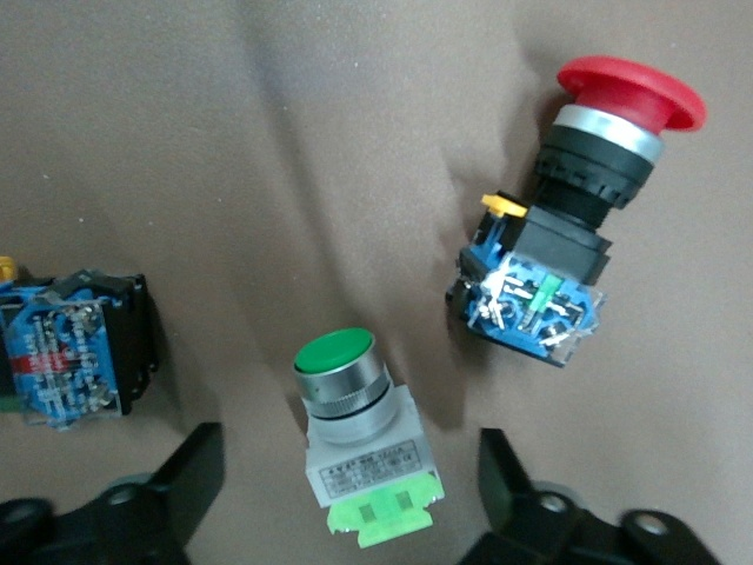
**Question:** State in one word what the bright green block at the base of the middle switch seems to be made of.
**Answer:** Plastic

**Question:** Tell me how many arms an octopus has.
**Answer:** An octopus has eight arms.

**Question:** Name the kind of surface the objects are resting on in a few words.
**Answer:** A plain greyish-brown surface

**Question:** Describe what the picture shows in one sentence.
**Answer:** Three push-button switch parts, including one with a red mushroom head and one with a green button, lie on a plain surface near two black gripper fingers.

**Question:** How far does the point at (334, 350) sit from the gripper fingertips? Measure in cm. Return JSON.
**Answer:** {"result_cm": 5.4}

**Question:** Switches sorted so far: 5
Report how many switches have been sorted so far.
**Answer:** 5 switches

